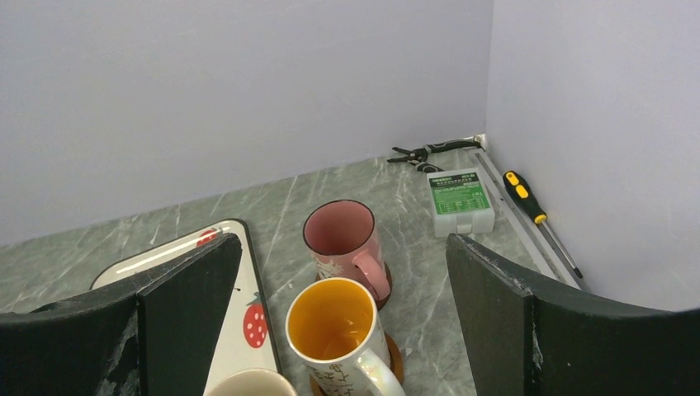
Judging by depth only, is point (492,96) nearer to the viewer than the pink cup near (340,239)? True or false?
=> false
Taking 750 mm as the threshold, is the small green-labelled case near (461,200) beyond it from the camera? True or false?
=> false
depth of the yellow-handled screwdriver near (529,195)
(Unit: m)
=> about 0.56 m
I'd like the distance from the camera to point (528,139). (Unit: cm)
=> about 54 cm
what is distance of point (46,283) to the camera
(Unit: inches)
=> about 24 in
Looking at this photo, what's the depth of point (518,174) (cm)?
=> about 60 cm
